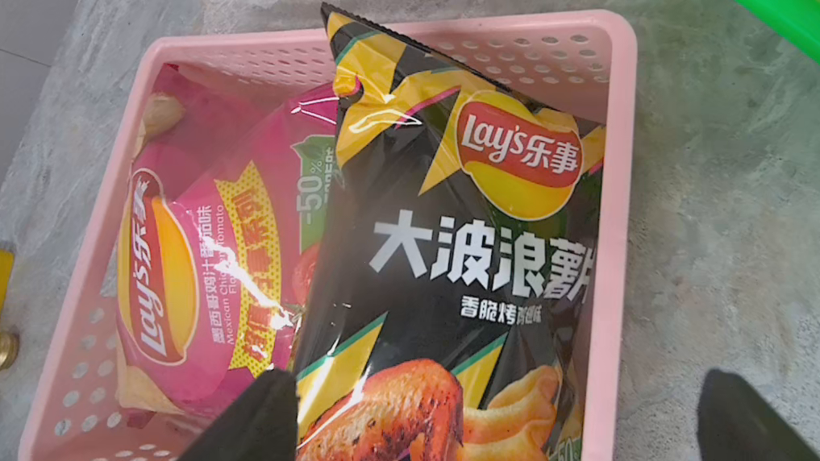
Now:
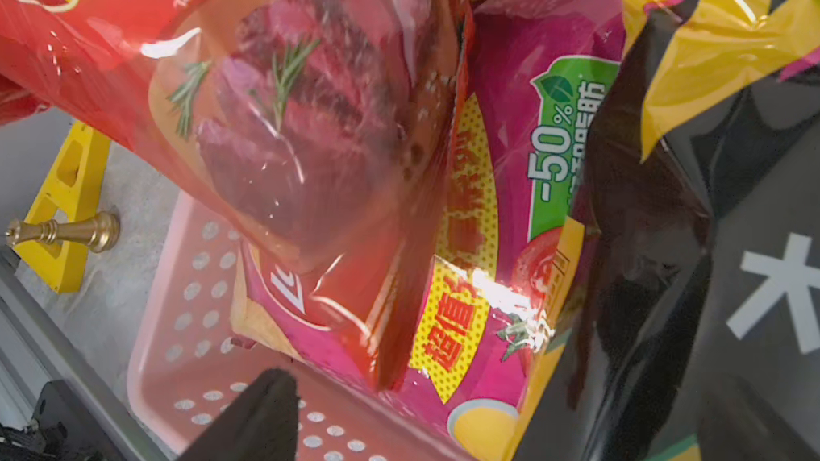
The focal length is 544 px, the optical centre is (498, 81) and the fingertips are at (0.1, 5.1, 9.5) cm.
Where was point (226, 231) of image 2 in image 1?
[110, 314]
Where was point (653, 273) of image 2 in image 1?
[335, 247]
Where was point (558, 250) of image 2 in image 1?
[308, 254]
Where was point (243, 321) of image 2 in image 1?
[124, 390]
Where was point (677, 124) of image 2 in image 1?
[349, 158]
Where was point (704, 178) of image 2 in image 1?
[357, 186]
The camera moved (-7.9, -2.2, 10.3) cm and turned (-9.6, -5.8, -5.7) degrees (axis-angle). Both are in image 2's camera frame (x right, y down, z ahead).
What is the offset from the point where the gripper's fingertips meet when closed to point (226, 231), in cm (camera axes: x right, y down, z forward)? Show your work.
Same point in image 1: (110, 314)
Lens distortion: small, but non-square pixels can throw off triangulation
Depth by eye ≈ 29.4 cm
Right of the camera ≈ -14.7 cm
Down from the camera ≈ 7.5 cm
From the fingertips = (right, down, depth) − fingertips = (-14.7, 7.5, 29.4) − (0.1, 5.1, 9.5) = (-14.8, 2.4, 19.9) cm
Between the fingers? no
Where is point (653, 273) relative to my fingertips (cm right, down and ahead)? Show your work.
Same point in image 1: (335, 247)
Lens distortion: small
With the camera's turn undone = (335, 247) rotated by (9.6, 5.8, 5.7) degrees = (388, 135)
Disparity in x = 388 − 653 = -265 px
Pixels from centre = 388 − 498 = -110 px
Depth = (focal length × move right − pixels from centre × move ahead) / disparity = (544 × (-7.9) − (-110) × 10.3) / (-265) = (-4297.6 − (-1133)) / (-265) = -3164.6 / (-265) = 11.9 cm
Right of the camera ≈ 3.4 cm
Down from the camera ≈ 4.0 cm
From the fingertips = (right, down, depth) − fingertips = (3.4, 4.0, 11.9) − (0.1, 5.1, 9.5) = (3.3, -1.1, 2.4) cm
Between the fingers? no
